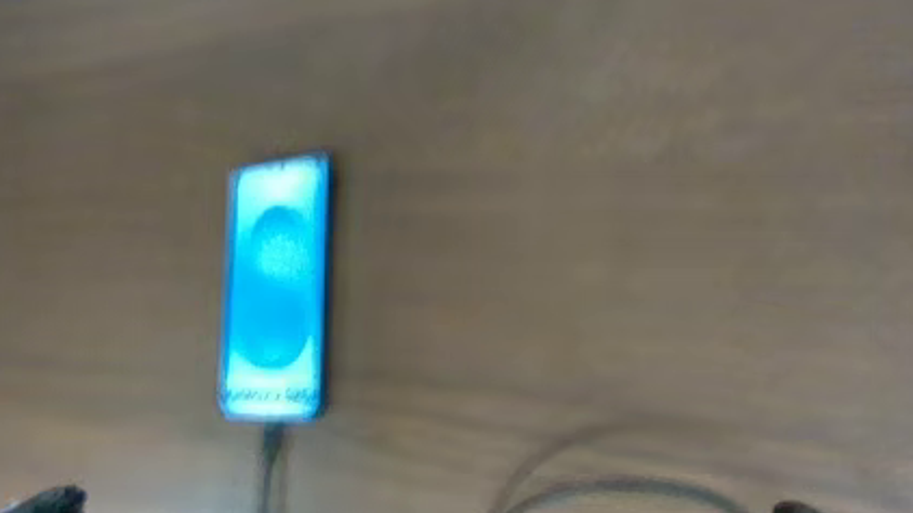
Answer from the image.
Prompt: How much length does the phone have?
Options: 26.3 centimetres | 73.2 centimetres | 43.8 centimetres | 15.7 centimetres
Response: 15.7 centimetres

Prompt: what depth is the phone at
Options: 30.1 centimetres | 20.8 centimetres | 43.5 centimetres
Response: 43.5 centimetres

